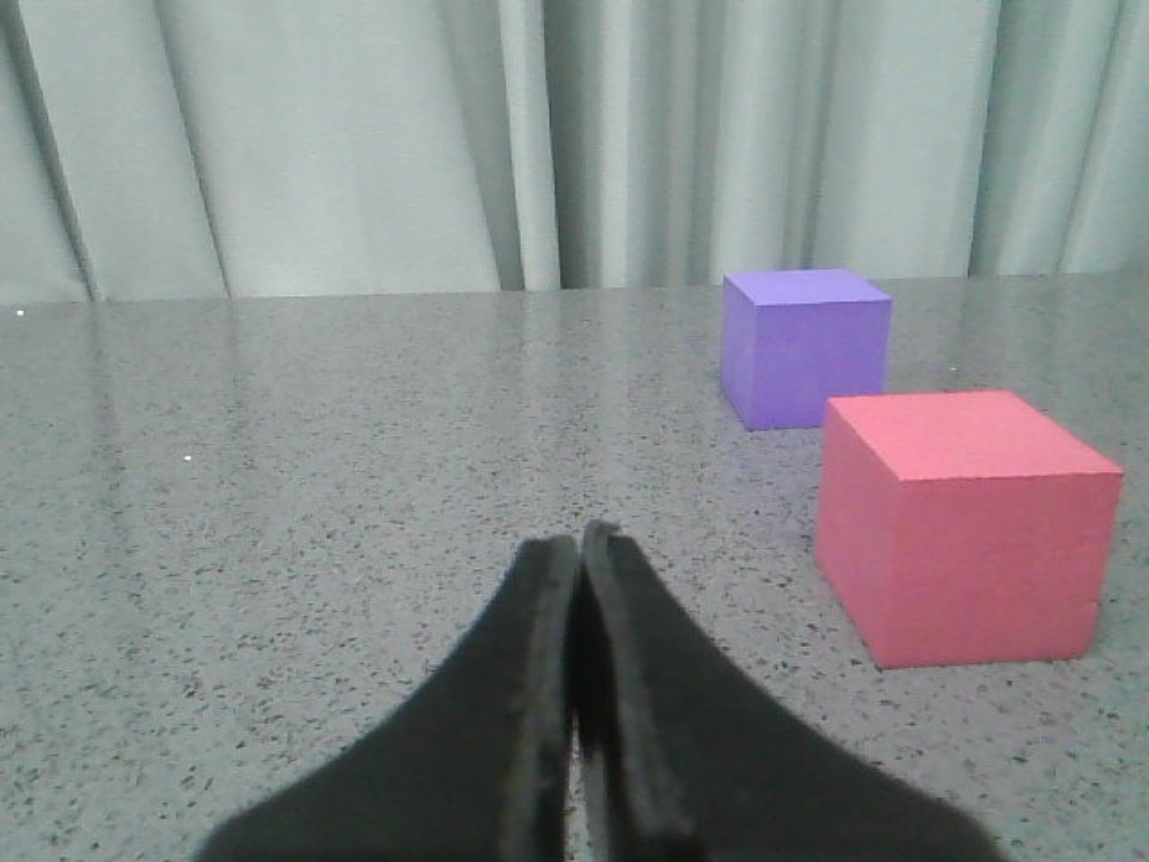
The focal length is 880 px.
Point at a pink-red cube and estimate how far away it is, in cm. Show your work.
Position in the image: (966, 512)
Opposite edges: (817, 533), (1111, 523)
Size in the image = √((1111 - 817)² + (533 - 523)²) = 294 px
True size ≈ 8.4 cm
Depth = focal length · true size / size in the image = 880 · 8.4 / 294 = 25.1 cm
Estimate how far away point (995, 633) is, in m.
0.24
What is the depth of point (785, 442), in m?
0.39
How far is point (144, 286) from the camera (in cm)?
63.6
